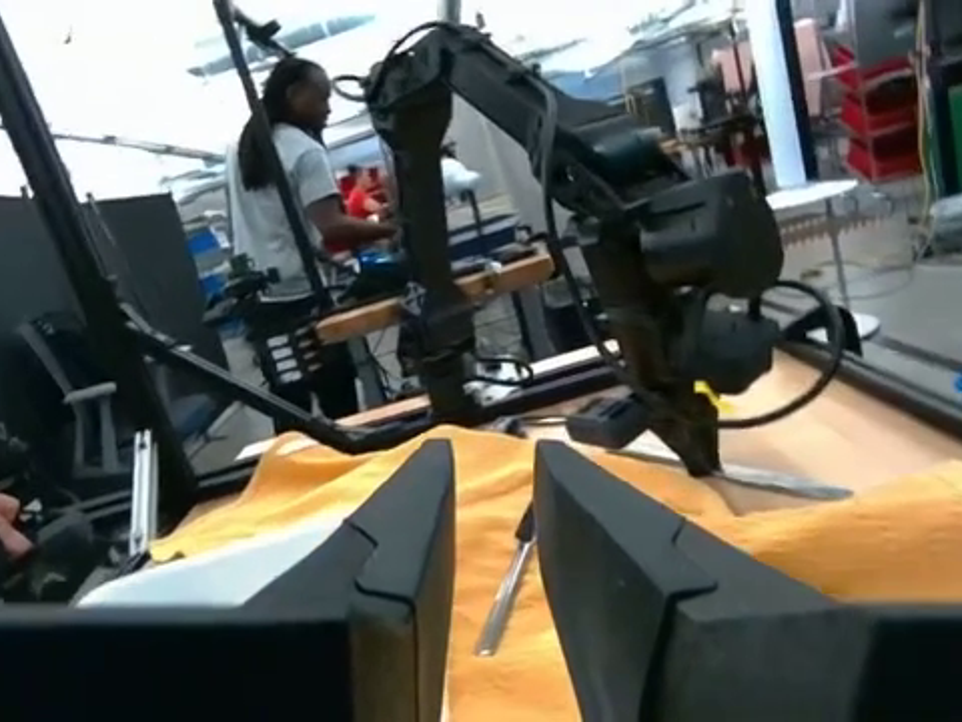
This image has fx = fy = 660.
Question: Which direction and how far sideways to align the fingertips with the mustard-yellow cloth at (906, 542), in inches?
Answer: 8.6 in to the right.

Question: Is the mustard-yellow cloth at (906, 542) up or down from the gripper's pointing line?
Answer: Down.

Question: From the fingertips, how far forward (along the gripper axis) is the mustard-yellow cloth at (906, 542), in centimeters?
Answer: 16.8 cm.

